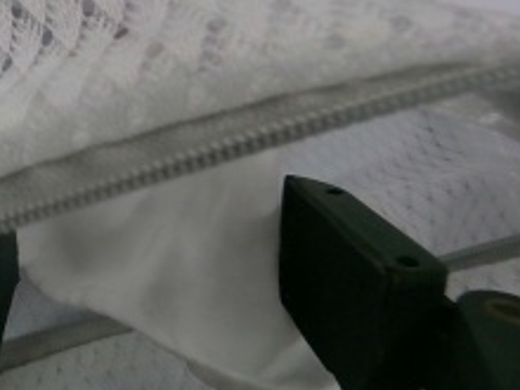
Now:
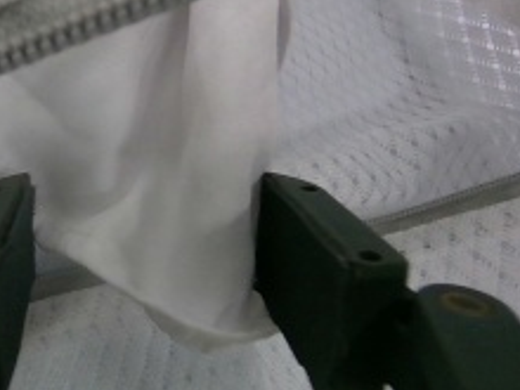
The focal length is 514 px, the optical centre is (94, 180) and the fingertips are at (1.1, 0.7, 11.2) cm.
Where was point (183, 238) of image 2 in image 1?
[209, 288]
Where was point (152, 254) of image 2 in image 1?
[176, 303]
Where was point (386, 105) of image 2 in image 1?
[405, 157]
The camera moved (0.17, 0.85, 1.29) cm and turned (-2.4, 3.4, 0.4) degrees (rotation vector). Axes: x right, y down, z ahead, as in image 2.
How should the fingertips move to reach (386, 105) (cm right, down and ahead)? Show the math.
Same point in image 1: (405, 157)
Lens distortion: small
With the camera's turn undone = (405, 157) rotated by (2.4, -3.4, -0.4) degrees = (365, 134)
Shift in y = 134 - 105 = 29 px
Pixels from centre = 134 - 180 = -46 px
Depth = (focal length · move down - pixels from centre · move ahead) / shift = (514 · 0.85 - (-46) · 1.29) / 29 = (436.9 - (-59.34)) / 29 = 496.24 / 29 = 17.1 cm
Right of the camera = (x - centre x) · depth / focal length = (386 - 94) · 17.1 / 514 = 9.7 cm
Down from the camera = (y - centre y) · depth / focal length = (105 - 180) · 17.1 / 514 = -2.5 cm
From the fingertips = (right, down, depth) - fingertips = (9.7, -2.5, 17.1) - (1.1, 0.7, 11.2) = (8.6, -3.2, 5.9) cm
Between the fingers? no
